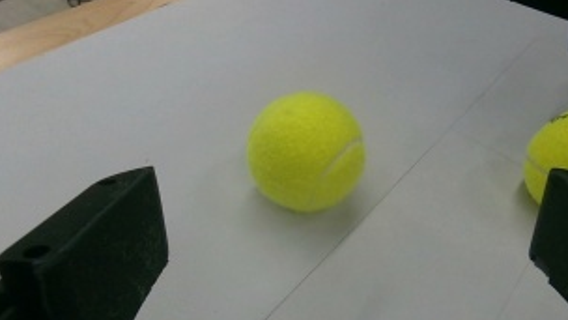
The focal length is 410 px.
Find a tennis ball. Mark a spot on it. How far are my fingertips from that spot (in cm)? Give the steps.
Where the fingertips would meet: at (340, 203), depth ≈ 10.8 cm
Tennis ball: at (305, 150), depth ≈ 20.1 cm
Ahead = object depth - fingertip depth = 20.1 - 10.8 = 9.3 cm
Right of the fingertips ≈ -1.3 cm
Down from the fingertips ≈ -3.0 cm
Straight-line distance = √(ahead² + right² + down²) = √(9.3² + (-1.3)² + (-3.0)²) = 9.9 cm
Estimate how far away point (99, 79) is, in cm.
31.3
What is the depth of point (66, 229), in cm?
6.8
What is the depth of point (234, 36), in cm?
36.6
